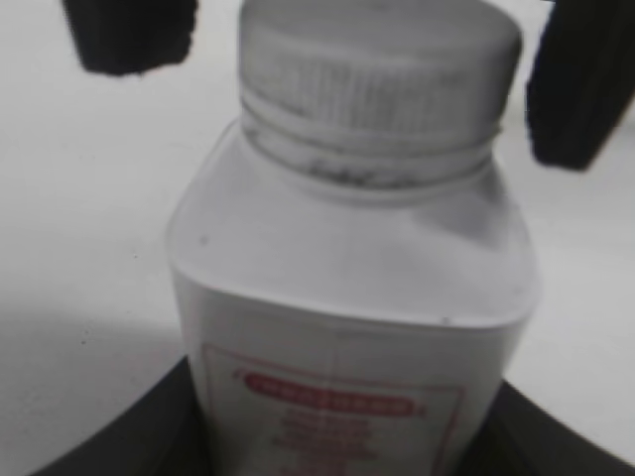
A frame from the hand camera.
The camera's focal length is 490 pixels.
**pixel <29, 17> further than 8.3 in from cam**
yep

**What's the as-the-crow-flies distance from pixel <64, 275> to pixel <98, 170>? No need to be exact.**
7 cm

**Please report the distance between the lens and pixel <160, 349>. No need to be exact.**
15 cm

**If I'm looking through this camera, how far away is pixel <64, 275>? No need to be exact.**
17 cm

